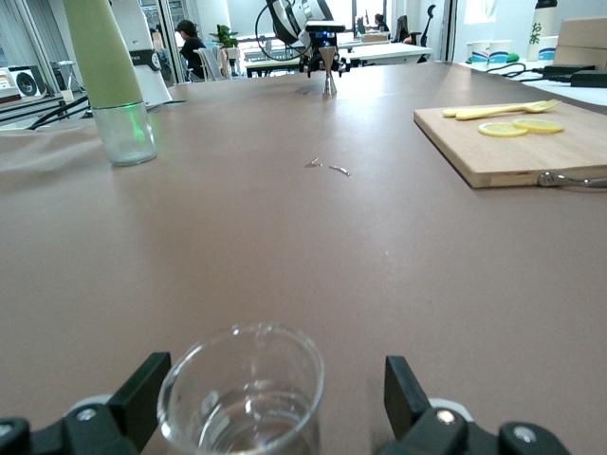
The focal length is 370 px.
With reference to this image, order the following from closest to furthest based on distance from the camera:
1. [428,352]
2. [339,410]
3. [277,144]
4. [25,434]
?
1. [25,434]
2. [339,410]
3. [428,352]
4. [277,144]

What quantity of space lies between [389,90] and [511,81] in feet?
1.026

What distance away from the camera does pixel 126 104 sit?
0.510m

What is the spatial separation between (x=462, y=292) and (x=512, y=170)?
188mm

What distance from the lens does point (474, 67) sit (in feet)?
4.155

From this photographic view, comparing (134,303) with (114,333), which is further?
(134,303)

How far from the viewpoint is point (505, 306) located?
21.1 cm

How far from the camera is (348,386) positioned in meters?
0.172

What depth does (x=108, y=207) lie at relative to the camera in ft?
1.315

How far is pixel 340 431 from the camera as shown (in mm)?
152

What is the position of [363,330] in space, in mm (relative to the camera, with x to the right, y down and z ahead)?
(32, 56, 203)

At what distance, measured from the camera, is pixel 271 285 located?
0.247 m

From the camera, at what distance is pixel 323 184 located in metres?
0.406

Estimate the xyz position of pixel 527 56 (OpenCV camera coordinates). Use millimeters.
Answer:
(823, -641, 1348)

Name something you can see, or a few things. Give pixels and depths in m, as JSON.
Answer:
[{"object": "cup", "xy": [242, 398], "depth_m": 0.165}]

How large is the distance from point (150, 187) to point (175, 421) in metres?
0.360

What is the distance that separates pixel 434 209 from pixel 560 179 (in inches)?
5.03

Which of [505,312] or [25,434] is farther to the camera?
[505,312]
